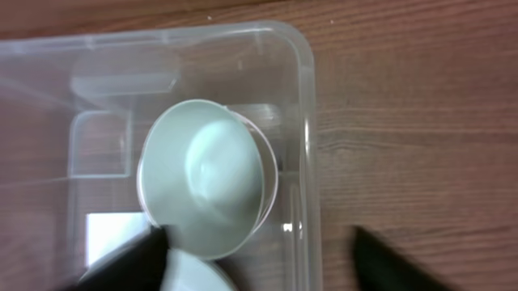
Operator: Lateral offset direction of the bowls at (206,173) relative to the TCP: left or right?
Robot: left
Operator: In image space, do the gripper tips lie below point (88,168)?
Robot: yes
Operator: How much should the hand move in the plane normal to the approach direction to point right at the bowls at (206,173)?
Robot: 4.9 cm to the left, 6.0 cm down
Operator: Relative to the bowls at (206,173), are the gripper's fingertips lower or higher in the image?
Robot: lower
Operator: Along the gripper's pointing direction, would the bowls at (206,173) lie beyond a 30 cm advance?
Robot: no
